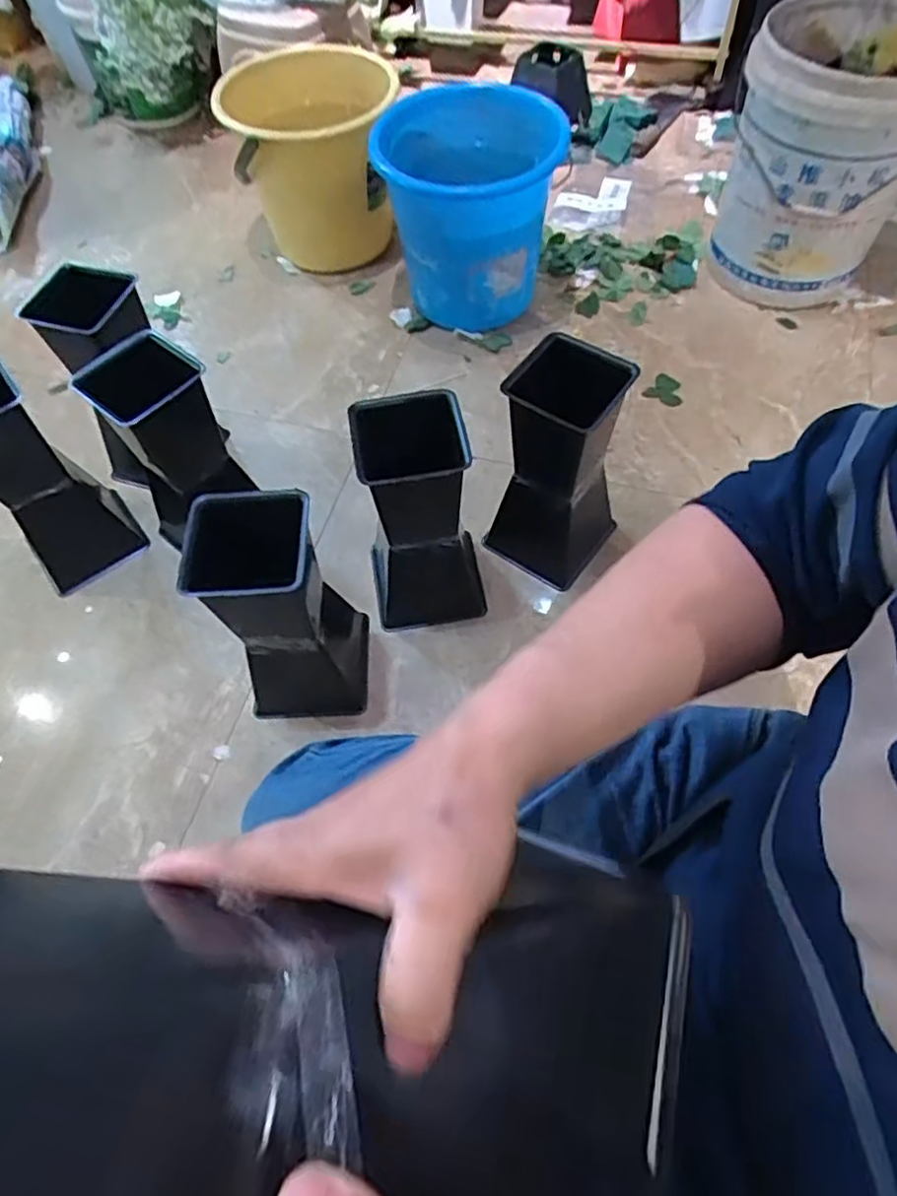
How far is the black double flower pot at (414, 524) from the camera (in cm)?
83.0
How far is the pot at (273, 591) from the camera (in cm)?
77.2
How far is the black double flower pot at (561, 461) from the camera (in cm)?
86.2
